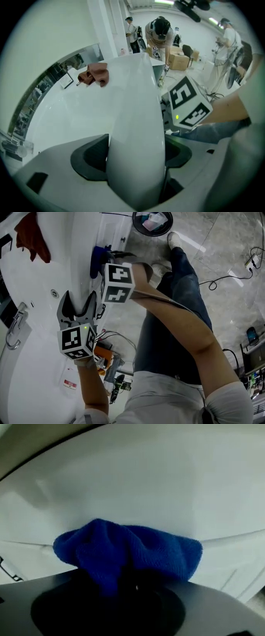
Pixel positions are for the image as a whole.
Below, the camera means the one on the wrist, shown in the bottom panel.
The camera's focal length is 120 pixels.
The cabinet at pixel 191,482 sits 3 inches from the camera.
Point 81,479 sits 3 inches from the camera.
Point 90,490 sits 3 inches from the camera.
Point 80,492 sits 3 inches from the camera.
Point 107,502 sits 3 inches from the camera.
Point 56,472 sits 3 inches from the camera.
